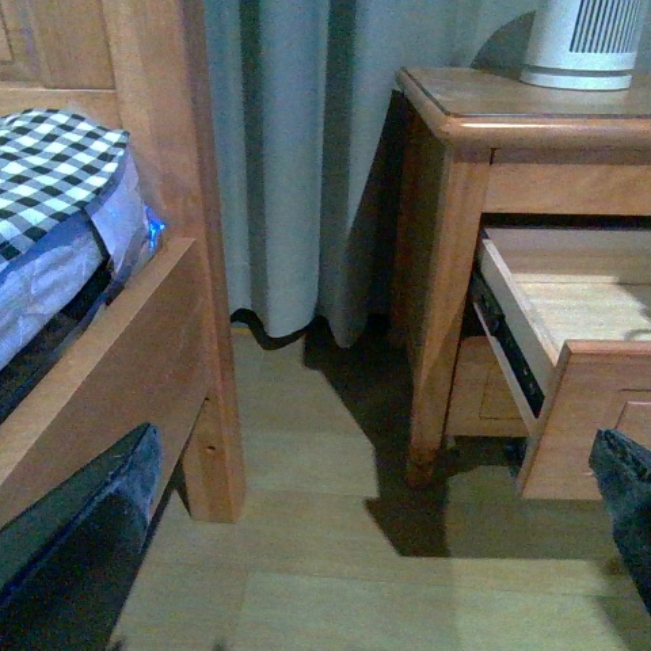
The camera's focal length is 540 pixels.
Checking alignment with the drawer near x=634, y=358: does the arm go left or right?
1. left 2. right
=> 2
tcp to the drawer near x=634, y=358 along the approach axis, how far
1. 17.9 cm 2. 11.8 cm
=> 1
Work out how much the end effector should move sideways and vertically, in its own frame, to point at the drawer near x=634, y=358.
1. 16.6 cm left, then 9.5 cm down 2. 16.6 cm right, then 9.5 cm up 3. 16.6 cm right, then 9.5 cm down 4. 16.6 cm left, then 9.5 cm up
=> 3
